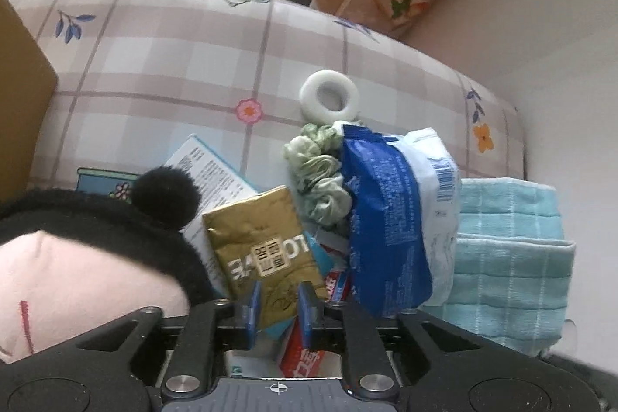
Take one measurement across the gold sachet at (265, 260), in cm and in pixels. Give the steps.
Real size ≈ 6.9 cm
Edge pixels: (243, 199), (287, 318)
Size in the image = √((287 - 243)² + (318 - 199)²) = 127 px
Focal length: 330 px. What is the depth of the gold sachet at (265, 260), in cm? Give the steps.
Depth = focal length · real size / size in the image = 330 · 6.9 / 127 = 17.9 cm
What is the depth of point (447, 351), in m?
0.073
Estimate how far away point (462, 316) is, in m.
0.232
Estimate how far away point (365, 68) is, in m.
0.261
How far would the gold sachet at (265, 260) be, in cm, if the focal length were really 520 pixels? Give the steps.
Depth = focal length · real size / size in the image = 520 · 6.9 / 127 = 28.3 cm
